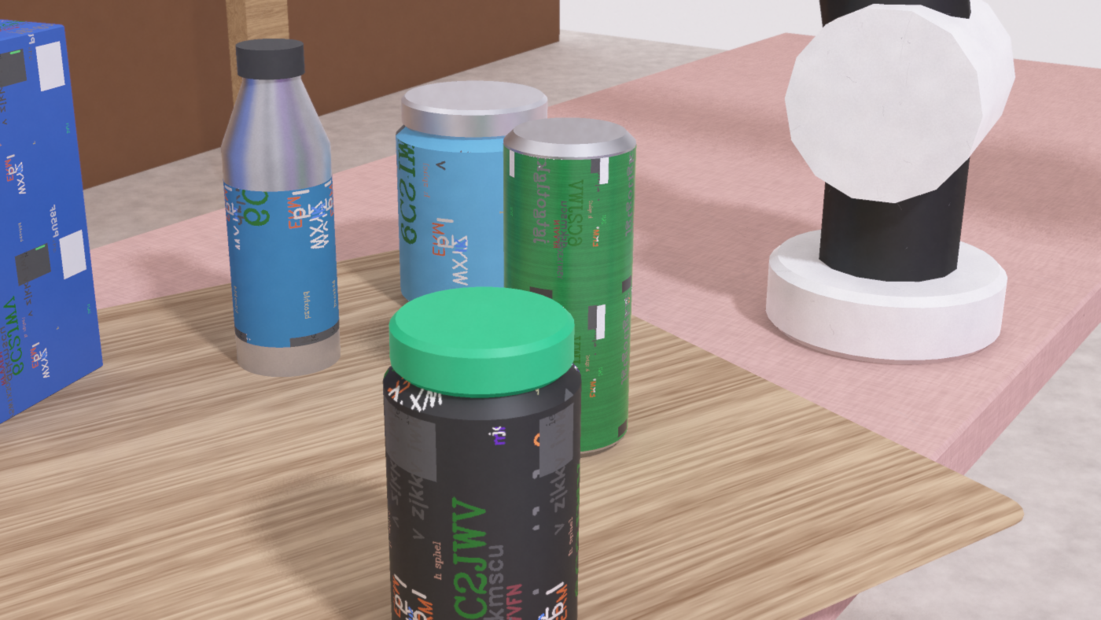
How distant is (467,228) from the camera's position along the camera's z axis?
2.312ft

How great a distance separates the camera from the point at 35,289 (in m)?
0.62

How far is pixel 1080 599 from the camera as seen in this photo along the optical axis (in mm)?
1827

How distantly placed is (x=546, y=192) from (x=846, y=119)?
18.8cm

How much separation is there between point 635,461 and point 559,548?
0.16 meters

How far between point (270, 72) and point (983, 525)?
1.162ft

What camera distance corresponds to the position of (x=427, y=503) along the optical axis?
0.41 meters

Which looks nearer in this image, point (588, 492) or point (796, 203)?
point (588, 492)

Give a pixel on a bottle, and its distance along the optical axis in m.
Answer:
[280, 217], 0.632 m

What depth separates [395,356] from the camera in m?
0.41

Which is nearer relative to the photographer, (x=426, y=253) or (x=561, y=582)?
(x=561, y=582)

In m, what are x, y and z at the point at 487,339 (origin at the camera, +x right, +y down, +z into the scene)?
(-0.018, 0.008, 0.401)

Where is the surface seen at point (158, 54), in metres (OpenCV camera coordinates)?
(-1.041, -0.678, 3.719)

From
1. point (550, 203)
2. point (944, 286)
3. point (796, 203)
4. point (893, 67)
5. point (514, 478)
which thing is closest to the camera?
point (514, 478)

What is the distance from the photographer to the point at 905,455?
0.59 m

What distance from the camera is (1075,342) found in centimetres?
76.7

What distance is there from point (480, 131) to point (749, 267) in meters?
0.20

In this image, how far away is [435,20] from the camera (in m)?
4.83

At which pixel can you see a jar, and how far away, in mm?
[455, 181], 697 mm
